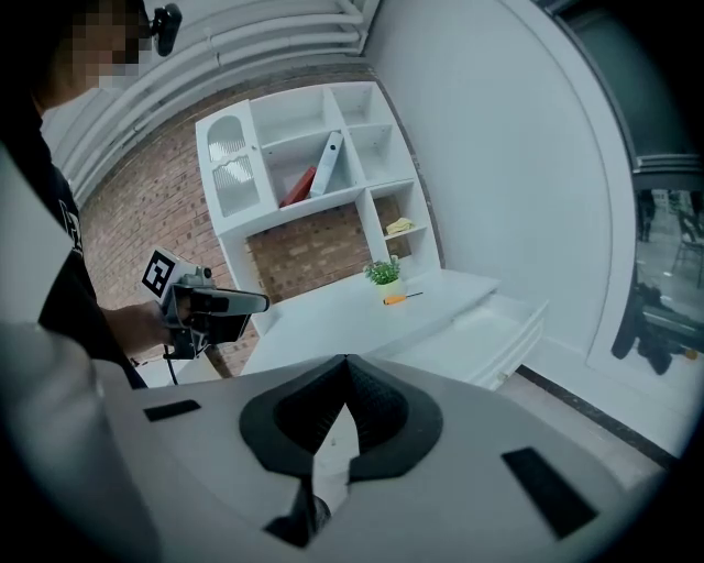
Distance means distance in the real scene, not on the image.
<question>Could you work out the distance between pixel (293, 282) and pixel (450, 279)?</question>
<answer>around 857 mm</answer>
<question>The screwdriver — depth?</question>
<answer>around 645 mm</answer>
<question>Tell me which of pixel (402, 233) and pixel (223, 311) is more distant from the lens.</question>
<answer>pixel (402, 233)</answer>
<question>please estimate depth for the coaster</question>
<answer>can't see any coaster</answer>
<question>Point to the drawer.</question>
<answer>(490, 332)</answer>
